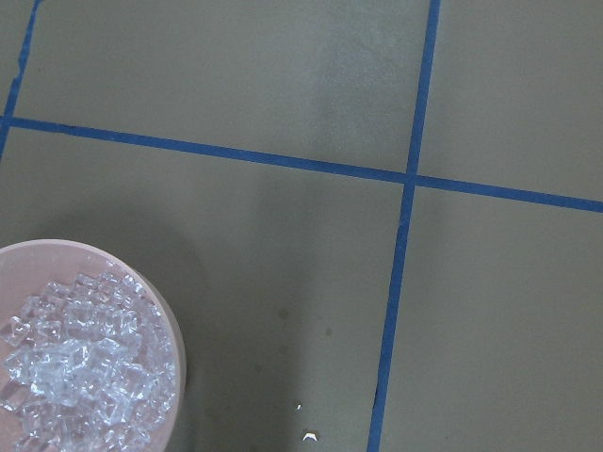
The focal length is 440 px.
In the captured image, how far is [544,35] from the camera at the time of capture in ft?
1.37

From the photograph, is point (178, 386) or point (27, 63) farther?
point (27, 63)

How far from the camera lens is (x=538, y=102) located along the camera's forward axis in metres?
0.41

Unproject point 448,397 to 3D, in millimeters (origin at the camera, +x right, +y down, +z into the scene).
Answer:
(126, 150, 376)

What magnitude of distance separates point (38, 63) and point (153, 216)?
20.4 centimetres

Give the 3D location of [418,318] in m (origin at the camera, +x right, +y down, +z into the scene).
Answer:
(0.103, 0.084, 0.386)

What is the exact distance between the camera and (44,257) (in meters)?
0.34

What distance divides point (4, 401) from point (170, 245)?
0.18m

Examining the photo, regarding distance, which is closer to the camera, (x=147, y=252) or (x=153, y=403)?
(x=153, y=403)

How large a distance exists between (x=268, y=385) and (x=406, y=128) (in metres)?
0.27

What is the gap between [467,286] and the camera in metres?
0.39

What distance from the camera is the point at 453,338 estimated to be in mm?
383

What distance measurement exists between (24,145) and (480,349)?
1.549ft

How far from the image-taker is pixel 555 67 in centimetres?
41.3

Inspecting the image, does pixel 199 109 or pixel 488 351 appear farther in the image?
pixel 199 109

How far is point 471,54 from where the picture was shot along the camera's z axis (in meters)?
0.42

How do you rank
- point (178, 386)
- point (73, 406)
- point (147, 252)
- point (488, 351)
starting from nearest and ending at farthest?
point (178, 386) < point (73, 406) < point (488, 351) < point (147, 252)

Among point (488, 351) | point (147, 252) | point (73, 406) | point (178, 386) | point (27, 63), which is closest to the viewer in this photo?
point (178, 386)

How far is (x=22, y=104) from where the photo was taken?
0.44 metres

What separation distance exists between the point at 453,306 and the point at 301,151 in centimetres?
19.9

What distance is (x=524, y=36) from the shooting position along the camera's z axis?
1.377 ft

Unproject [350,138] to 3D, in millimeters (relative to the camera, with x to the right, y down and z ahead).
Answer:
(46, -81, 413)

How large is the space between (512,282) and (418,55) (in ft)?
0.76
